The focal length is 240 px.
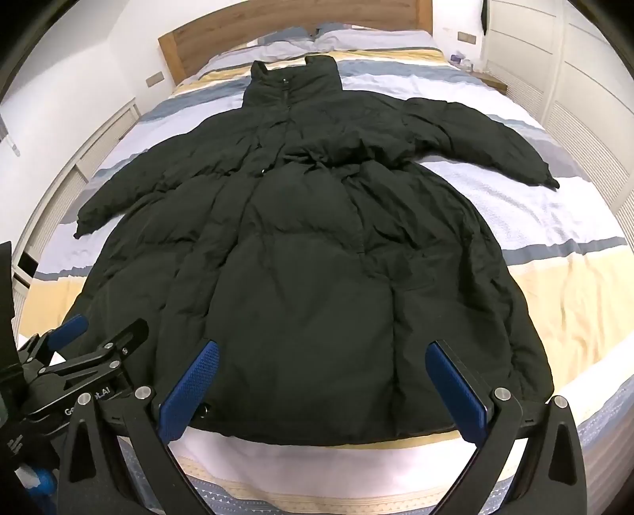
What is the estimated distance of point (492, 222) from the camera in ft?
0.904

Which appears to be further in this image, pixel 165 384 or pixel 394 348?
pixel 394 348

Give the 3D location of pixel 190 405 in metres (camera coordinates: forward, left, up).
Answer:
(0.073, 0.050, -0.051)

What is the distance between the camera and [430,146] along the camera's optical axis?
0.326 meters

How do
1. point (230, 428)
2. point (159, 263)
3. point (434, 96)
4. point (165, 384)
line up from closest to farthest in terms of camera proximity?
point (165, 384) → point (230, 428) → point (159, 263) → point (434, 96)

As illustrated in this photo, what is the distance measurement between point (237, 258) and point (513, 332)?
244 millimetres

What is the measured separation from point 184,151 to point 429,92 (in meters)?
0.682

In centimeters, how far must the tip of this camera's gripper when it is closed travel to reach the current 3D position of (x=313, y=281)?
7.6

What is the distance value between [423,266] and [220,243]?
7.76 inches

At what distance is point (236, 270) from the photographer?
203 mm

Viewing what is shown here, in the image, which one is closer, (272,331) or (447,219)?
(272,331)

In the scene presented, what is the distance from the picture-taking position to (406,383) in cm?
15.1

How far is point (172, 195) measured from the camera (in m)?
0.285

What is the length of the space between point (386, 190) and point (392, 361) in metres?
0.177

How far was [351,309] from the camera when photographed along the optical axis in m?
0.192

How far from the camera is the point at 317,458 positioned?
0.163 metres

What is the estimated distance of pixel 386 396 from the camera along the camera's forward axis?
0.154 meters

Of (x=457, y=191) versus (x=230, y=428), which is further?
(x=457, y=191)

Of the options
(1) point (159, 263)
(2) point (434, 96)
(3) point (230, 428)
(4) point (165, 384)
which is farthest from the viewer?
(2) point (434, 96)

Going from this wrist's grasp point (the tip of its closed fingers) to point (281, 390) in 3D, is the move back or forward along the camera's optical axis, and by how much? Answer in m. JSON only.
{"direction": "forward", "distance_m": 0.024}

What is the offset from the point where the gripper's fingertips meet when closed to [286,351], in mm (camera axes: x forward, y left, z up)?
(37, 26, -21)

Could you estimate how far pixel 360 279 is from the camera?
21.0cm

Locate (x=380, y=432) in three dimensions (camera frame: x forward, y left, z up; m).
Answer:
(0.143, -0.042, -0.116)

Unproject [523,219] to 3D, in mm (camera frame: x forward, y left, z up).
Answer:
(272, -309, 78)

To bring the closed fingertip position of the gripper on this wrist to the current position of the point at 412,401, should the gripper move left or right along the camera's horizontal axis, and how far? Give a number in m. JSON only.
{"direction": "right", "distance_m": 0.061}

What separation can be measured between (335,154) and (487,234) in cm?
21.4

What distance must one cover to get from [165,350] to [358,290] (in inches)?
6.72
